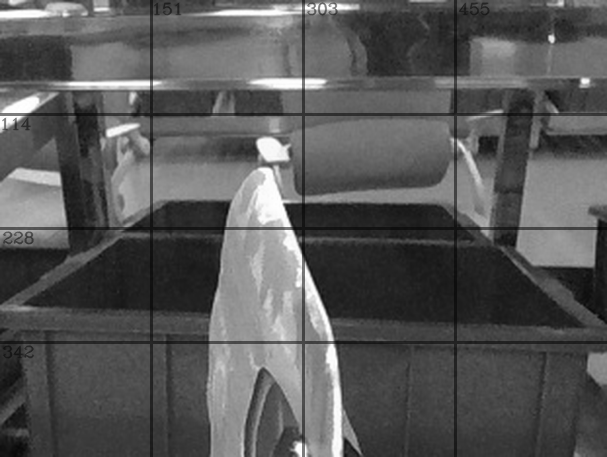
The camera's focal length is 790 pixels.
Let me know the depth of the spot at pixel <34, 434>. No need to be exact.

25 inches

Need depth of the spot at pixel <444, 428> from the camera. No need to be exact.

25 inches

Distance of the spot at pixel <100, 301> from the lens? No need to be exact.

33 inches

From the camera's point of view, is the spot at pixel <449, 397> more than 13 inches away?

yep

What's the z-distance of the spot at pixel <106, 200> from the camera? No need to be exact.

50 inches

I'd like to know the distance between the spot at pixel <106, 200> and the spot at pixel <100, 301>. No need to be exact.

18 inches

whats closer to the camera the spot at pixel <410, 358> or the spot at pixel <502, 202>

the spot at pixel <410, 358>

